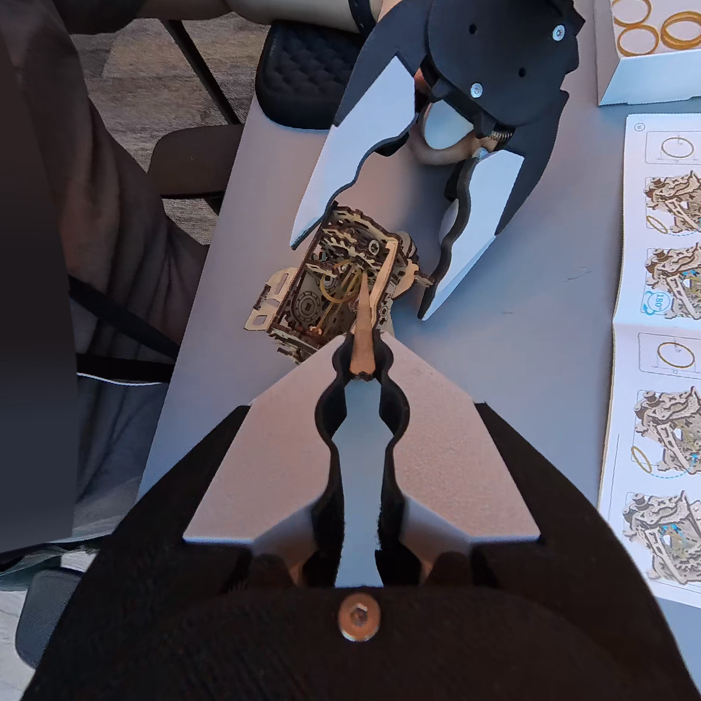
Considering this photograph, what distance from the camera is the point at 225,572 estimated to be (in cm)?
5.8

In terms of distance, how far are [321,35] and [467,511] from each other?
0.380m

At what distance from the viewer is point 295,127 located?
1.041 ft

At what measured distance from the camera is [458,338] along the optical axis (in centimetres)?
24.1

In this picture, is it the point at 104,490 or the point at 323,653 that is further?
the point at 104,490

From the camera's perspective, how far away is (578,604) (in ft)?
0.169

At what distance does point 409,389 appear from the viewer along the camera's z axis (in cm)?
9.9

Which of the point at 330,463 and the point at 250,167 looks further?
the point at 250,167

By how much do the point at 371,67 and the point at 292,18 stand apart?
0.669 feet

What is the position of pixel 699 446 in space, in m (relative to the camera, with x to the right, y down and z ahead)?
(0.195, 0.054, 0.190)

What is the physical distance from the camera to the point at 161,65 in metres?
1.488

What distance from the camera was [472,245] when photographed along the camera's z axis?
20.8cm

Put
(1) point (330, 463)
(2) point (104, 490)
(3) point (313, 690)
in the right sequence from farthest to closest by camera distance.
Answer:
(2) point (104, 490)
(1) point (330, 463)
(3) point (313, 690)

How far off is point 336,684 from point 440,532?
0.095ft

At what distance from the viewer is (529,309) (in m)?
0.235

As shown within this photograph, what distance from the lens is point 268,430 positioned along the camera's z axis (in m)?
0.087

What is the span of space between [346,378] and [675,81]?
302mm

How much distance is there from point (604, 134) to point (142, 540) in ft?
1.118

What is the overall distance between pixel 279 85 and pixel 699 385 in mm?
365

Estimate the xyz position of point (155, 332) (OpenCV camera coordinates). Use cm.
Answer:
(-14.3, -1.2, 27.5)

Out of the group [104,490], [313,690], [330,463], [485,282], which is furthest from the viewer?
[104,490]

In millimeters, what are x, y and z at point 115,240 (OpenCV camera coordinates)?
(-164, -76, 266)

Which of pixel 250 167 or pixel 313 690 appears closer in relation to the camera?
pixel 313 690
